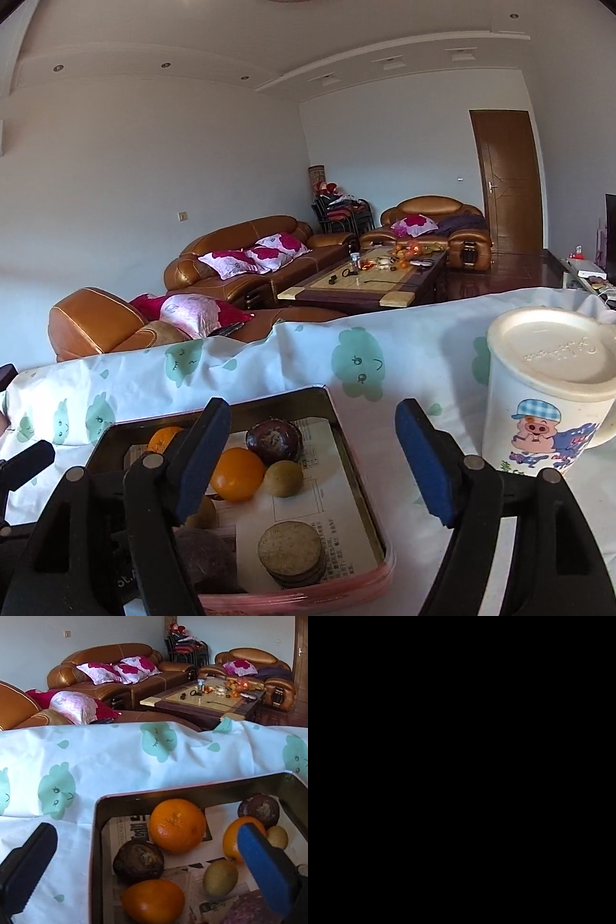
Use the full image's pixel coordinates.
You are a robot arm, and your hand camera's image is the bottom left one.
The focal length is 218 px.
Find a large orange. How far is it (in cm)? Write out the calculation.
Position in the image: (178, 825)
Endpoints: (165, 850), (189, 801)
Size in the image = sqrt((189 - 165)^2 + (850 - 801)^2) = 55 px
Actual size: about 4.5 cm
Depth = focal length * actual size / size in the image = 218 * 4.5 / 55 = 17.8 cm
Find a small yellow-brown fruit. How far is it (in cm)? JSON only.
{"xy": [277, 835], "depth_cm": 15.3}
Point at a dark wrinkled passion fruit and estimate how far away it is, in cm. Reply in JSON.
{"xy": [138, 861], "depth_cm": 14.7}
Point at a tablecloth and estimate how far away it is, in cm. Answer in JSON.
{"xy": [17, 775], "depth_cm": 23.0}
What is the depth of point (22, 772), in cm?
23.0
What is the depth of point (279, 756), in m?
0.22
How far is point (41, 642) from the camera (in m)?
2.05
